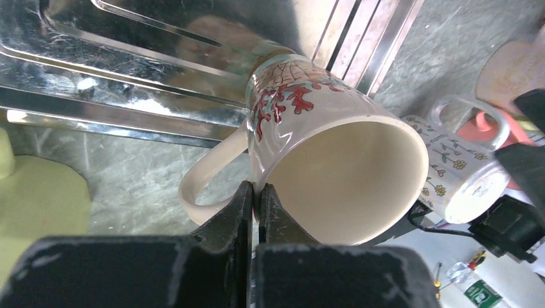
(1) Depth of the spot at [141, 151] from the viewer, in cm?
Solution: ~23.7 centimetres.
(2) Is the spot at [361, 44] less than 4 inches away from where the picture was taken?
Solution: No.
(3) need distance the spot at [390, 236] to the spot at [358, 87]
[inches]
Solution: ~13.1 inches.
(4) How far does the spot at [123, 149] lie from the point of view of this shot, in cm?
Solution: ~22.9 centimetres.
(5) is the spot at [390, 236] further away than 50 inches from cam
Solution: No.
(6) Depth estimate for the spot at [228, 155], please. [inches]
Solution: ~7.3 inches.
